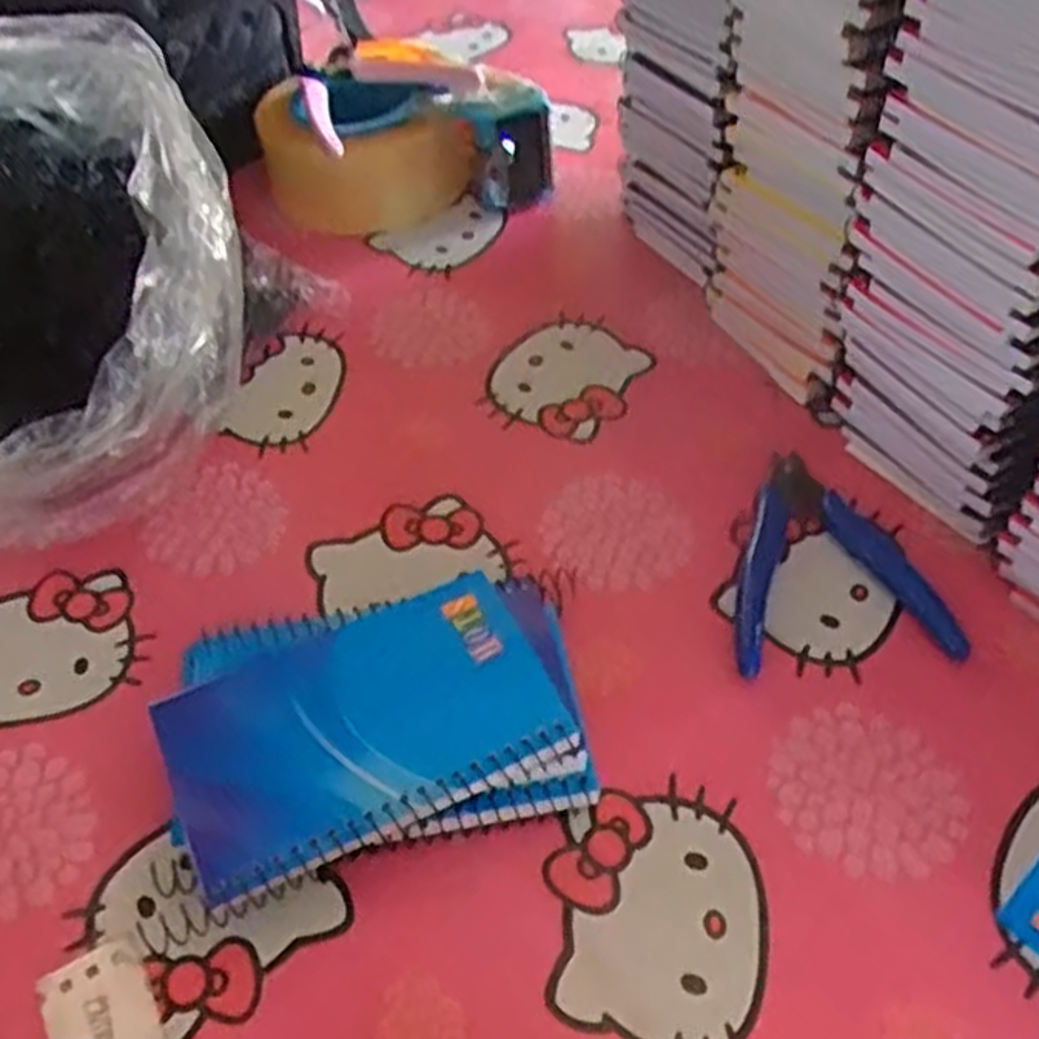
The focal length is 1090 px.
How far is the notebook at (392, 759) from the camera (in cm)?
38.0
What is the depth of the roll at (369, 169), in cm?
65.0
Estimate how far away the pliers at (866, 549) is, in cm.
44.7
